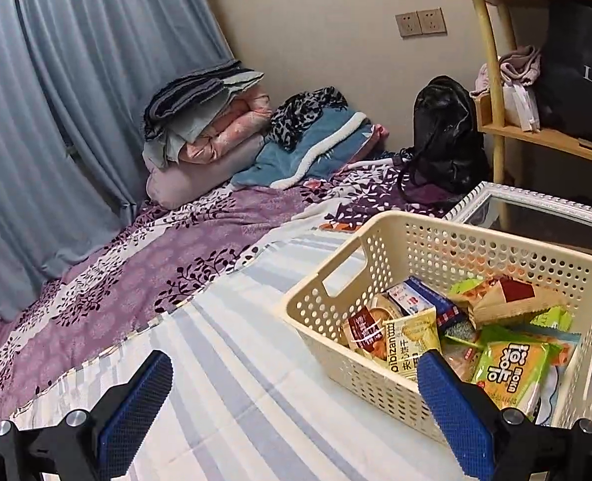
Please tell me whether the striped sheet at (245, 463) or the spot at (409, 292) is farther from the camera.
The spot at (409, 292).
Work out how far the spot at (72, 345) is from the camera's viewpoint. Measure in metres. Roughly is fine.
0.65 metres.
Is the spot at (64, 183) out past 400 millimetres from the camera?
Yes.
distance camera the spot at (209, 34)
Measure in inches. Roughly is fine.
53 inches.
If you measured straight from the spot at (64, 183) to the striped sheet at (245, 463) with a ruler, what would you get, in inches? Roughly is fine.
55 inches.
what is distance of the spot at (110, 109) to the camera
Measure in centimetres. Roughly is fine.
118 centimetres.
